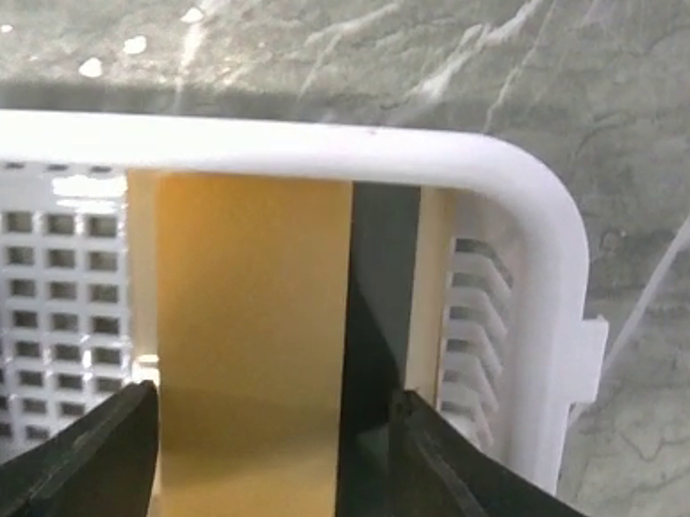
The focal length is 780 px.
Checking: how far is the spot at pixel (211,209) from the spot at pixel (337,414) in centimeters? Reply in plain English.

The distance of the spot at pixel (211,209) from the spot at pixel (337,414) is about 4.2 cm.

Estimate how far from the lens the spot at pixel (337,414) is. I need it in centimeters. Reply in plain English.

Seen from the camera, the spot at pixel (337,414) lies at a depth of 13.6 cm.

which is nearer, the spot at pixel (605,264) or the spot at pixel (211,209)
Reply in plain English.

Between the spot at pixel (605,264) and the spot at pixel (211,209), the lens is nearest to the spot at pixel (211,209).

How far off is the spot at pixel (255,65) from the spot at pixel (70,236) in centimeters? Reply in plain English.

Straight-line distance, the spot at pixel (70,236) to the spot at pixel (255,65): 5.6 cm.

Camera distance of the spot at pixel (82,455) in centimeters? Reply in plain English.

From the lens, the spot at pixel (82,455) is about 9.3 cm away.

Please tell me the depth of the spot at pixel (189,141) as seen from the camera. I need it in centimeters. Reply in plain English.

The camera sees the spot at pixel (189,141) at a depth of 12.5 cm.

